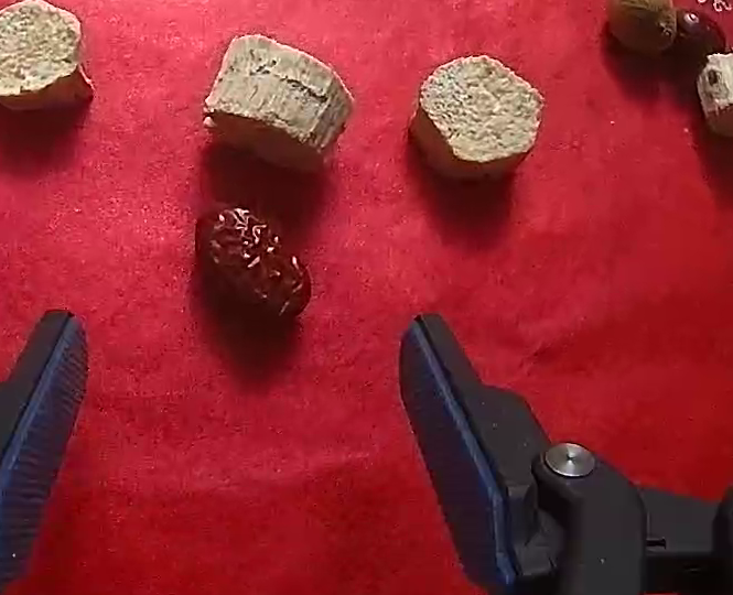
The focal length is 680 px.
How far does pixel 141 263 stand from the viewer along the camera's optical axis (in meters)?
0.143

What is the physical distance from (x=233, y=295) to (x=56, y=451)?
5.8cm

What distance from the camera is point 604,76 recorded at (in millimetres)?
196

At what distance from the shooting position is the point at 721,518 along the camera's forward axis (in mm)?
82

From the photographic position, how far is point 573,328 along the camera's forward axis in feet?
0.572

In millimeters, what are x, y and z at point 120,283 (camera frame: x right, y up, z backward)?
(-53, 2, -140)

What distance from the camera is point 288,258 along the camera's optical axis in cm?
13.9

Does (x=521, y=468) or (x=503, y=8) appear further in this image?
(x=503, y=8)

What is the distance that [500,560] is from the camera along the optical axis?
3.09 inches

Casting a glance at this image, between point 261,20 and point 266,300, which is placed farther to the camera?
point 261,20

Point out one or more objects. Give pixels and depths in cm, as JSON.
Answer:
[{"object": "wrinkled red date", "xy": [252, 260], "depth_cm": 13.5}]

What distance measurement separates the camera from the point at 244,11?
0.529 feet

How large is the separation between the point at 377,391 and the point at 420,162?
0.058 m

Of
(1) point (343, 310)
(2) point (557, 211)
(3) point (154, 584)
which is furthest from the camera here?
(2) point (557, 211)

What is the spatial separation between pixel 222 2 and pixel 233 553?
0.439ft

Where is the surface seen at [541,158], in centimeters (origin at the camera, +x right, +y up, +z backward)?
(4.9, 3.7, -18.2)

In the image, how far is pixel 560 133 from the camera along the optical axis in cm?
18.5

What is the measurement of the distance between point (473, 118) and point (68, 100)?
96 mm
